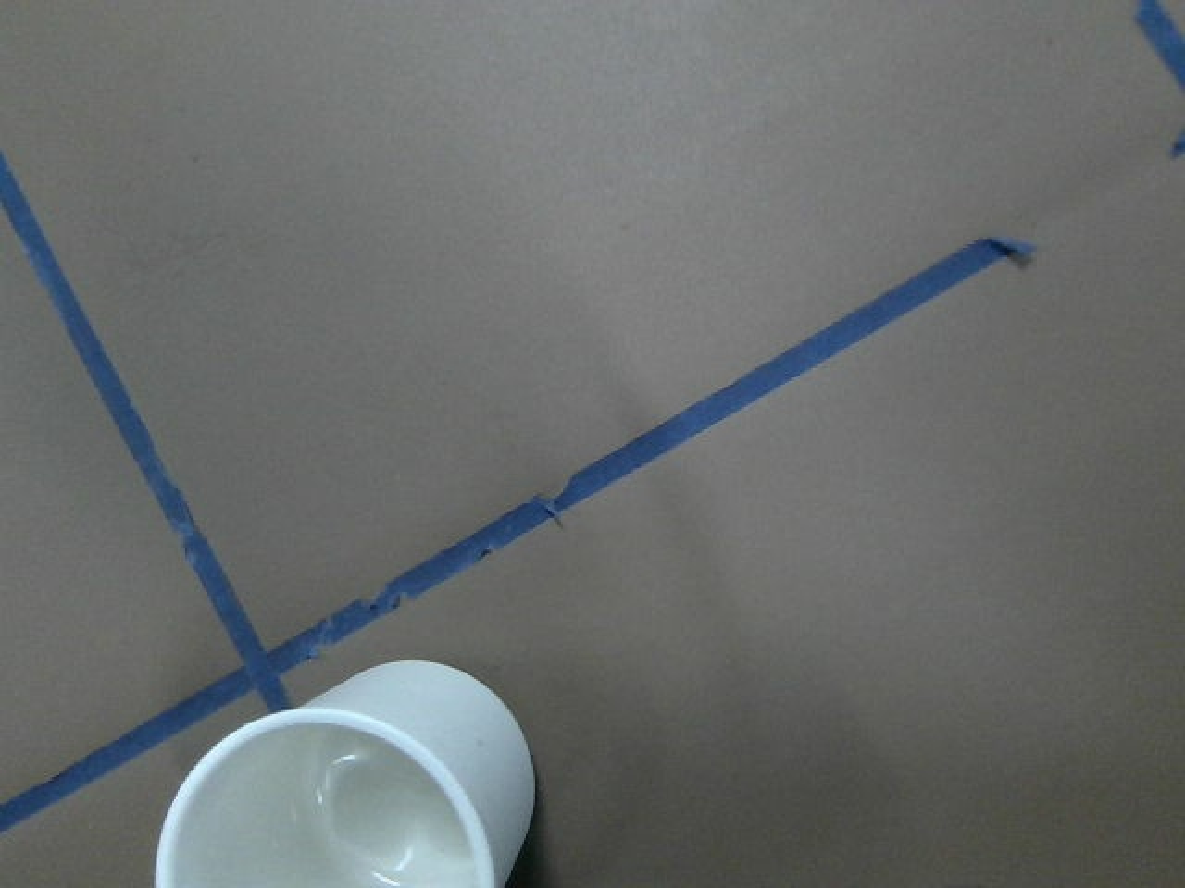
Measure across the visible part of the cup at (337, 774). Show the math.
True size ≈ 11.0 cm
Endpoints: (189, 774), (532, 774)
Size in the image = 532 - 189 = 343 px
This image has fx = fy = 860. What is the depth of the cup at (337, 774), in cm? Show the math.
Distance = focal length · true size / size in the image = 860 · 11.0 / 343 = 27.6 cm
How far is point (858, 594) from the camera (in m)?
0.299
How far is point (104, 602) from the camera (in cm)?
32.9
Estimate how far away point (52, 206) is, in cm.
33.6
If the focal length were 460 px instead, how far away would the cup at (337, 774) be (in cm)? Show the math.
Distance = focal length · true size / size in the image = 460 · 11.0 / 343 = 14.8 cm
